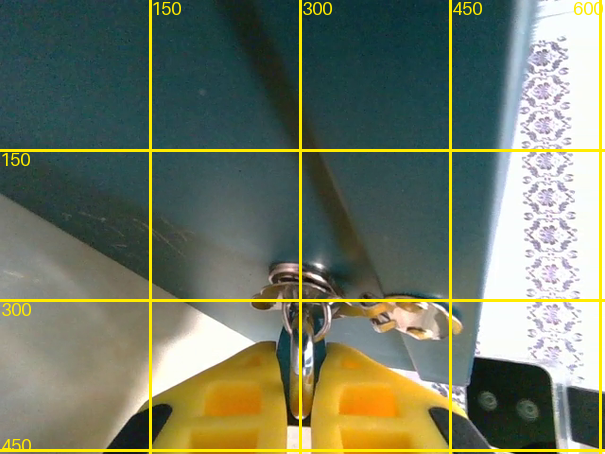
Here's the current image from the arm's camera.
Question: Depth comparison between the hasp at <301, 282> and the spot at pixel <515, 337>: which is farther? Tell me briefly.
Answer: The spot at pixel <515, 337>, I'd say.

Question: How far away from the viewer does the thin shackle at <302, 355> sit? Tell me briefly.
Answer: It's about 7.1 cm away.

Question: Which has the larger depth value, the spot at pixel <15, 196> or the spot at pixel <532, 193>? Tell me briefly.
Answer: It's the spot at pixel <532, 193>.

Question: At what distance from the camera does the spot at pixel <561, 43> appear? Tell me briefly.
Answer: It's roughly 61.3 cm from the lens.

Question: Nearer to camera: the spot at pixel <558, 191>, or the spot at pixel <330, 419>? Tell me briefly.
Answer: Closer: the spot at pixel <330, 419>

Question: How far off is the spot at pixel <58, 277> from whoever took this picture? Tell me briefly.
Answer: Looks like 7.2 cm.

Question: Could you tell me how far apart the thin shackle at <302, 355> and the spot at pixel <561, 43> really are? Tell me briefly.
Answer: Roughly 77.5 cm.

